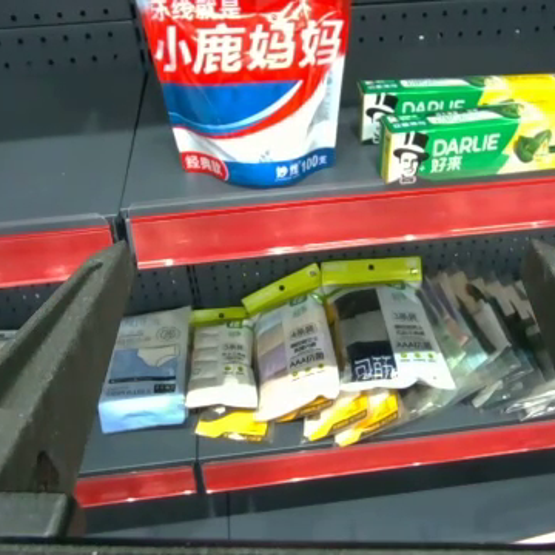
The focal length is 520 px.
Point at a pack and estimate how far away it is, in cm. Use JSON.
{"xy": [247, 54], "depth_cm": 35.2}
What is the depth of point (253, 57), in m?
0.35
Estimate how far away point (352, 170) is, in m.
0.41
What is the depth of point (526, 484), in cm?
108.1
